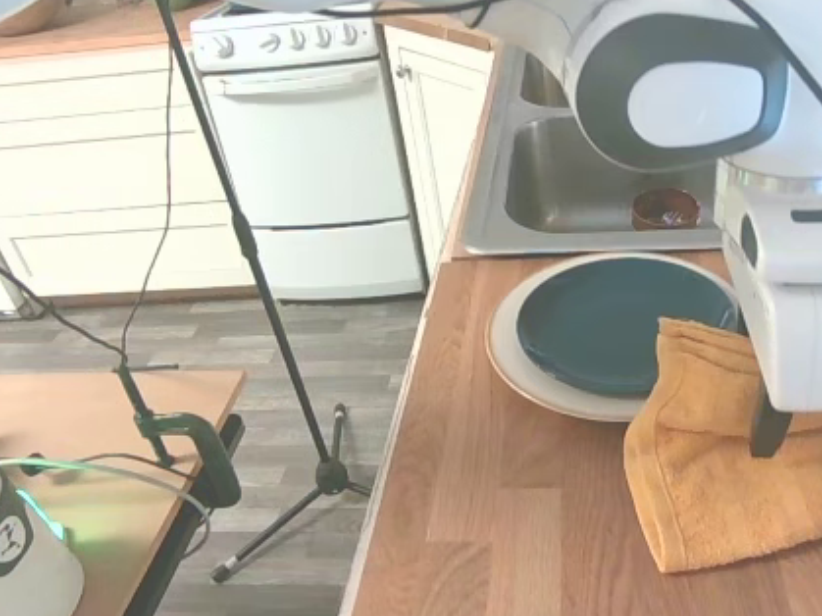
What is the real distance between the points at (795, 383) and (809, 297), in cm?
5.0
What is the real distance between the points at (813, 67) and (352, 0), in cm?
25.1
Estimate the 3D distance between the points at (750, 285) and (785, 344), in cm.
9.2
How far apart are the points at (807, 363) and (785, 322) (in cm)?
2.7
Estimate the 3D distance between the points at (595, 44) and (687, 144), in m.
0.071
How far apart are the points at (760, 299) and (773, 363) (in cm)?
6.0
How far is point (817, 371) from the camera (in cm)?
41.4
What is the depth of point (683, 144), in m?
0.397
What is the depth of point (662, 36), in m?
0.378
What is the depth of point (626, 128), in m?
0.396
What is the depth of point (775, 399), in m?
0.431
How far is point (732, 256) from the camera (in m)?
0.561
